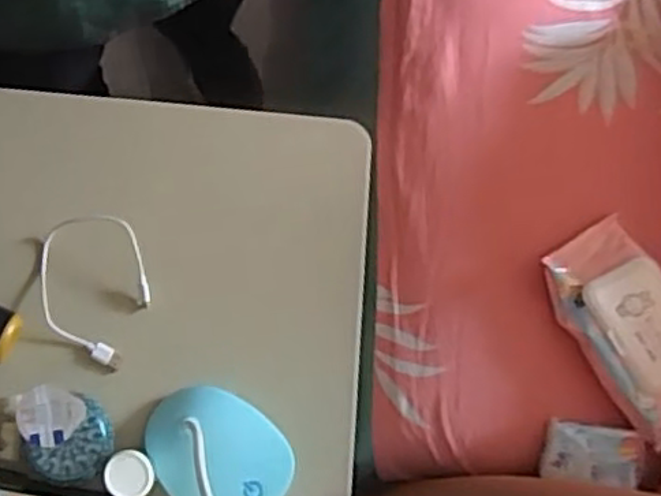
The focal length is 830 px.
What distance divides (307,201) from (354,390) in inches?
6.66

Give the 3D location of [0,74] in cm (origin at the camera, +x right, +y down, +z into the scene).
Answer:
(-33.4, -18.0, 80.3)

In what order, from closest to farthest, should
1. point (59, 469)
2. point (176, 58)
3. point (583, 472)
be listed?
point (59, 469), point (583, 472), point (176, 58)

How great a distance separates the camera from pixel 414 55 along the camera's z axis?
2.611 feet

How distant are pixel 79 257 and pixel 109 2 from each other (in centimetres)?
21.3

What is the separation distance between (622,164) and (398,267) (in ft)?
0.643

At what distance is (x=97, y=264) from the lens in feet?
2.287

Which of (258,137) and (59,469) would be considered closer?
(59,469)

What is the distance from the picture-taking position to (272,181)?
76.5 centimetres

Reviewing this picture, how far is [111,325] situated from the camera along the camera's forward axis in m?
0.689

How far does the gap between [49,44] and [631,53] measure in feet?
1.618

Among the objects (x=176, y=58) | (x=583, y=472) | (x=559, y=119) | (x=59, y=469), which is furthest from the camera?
(x=176, y=58)

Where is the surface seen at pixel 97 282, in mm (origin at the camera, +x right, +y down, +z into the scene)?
(-199, 29, 692)

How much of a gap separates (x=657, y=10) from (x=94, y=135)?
1.619ft

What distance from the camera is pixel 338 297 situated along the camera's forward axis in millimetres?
746

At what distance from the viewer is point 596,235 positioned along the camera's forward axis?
29.53 inches

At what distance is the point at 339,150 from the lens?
0.769 metres

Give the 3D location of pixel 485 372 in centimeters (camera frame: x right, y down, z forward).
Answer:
(11.4, 10.1, 72.7)

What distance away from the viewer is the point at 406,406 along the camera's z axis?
2.361 feet

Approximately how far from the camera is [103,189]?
2.376 feet

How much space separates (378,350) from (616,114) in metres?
0.279

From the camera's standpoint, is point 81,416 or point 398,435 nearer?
point 81,416
